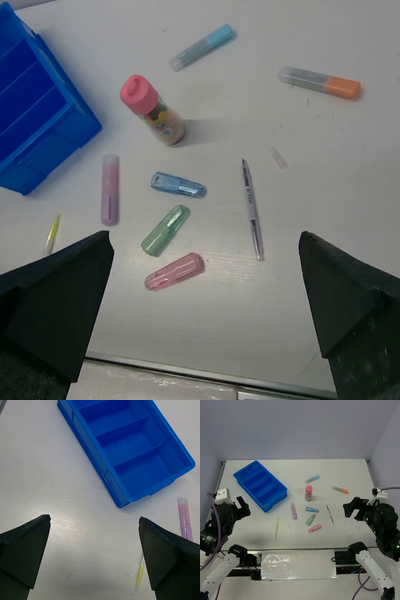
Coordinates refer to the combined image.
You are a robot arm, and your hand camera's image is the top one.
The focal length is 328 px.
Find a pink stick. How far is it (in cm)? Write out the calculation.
Location: (174, 271)
Edge pixels: (146, 287), (202, 259)
Span in the image = sqrt((202 - 146)^2 + (287 - 259)^2) = 63 px
True span: about 8.9 cm
Distance = focal length * true span / span in the image = 328 * 8.9 / 63 = 46.3 cm
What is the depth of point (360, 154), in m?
0.423
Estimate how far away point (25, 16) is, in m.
0.741
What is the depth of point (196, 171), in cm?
48.9
